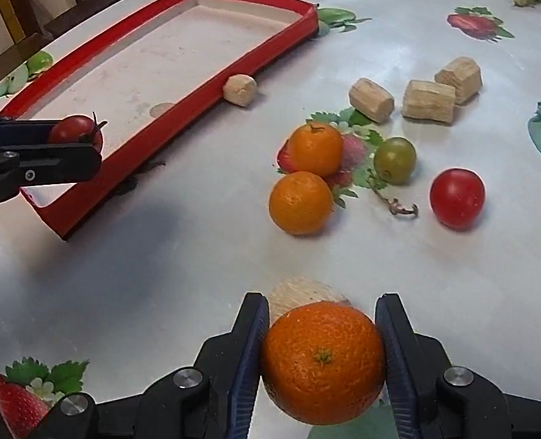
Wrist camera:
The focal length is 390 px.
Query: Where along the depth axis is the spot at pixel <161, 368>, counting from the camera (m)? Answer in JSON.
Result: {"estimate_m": 0.187}
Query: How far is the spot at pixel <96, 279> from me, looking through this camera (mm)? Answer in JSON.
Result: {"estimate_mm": 224}
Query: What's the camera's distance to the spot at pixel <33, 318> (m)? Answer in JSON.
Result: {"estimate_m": 0.214}
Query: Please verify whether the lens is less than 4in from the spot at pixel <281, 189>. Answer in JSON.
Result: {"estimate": false}
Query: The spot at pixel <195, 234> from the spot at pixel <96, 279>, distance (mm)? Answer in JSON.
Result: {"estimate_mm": 71}
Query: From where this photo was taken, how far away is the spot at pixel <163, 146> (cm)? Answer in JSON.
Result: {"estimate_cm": 28.3}
